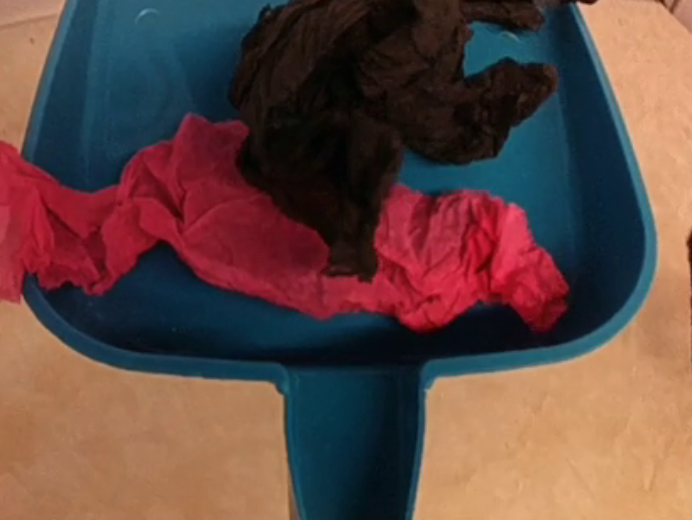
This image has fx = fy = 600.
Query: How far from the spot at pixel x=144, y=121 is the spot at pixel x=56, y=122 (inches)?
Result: The distance is about 0.9 inches.
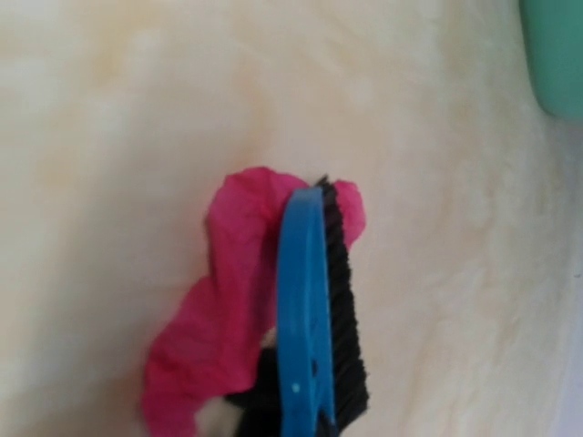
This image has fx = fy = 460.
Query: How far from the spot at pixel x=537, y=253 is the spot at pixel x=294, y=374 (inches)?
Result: The distance is about 12.2 inches.
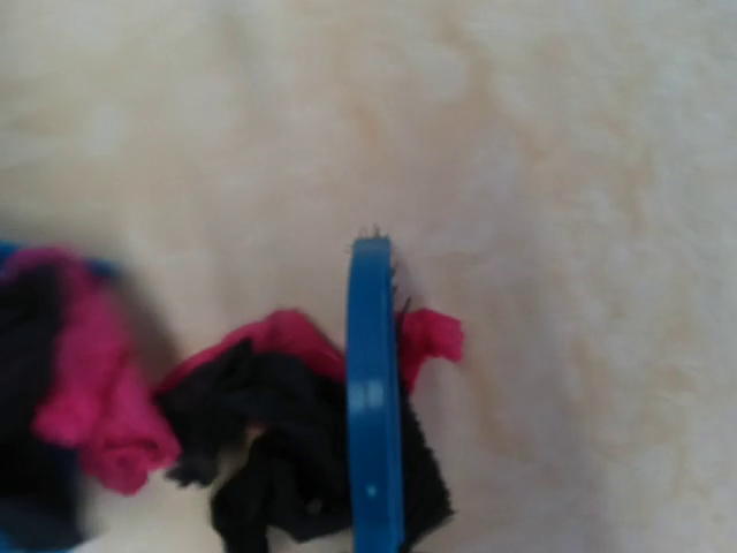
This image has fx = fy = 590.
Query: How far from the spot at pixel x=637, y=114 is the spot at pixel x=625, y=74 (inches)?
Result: The distance is about 0.8 inches.
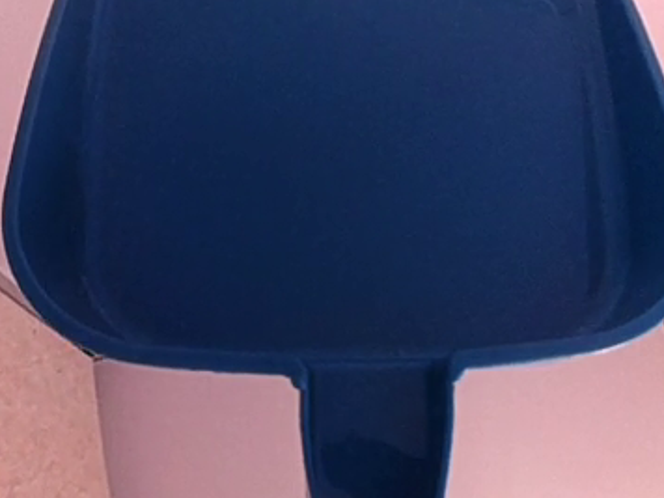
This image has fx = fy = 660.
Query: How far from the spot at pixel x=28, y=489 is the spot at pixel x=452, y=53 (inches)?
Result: The distance is about 28.1 inches.
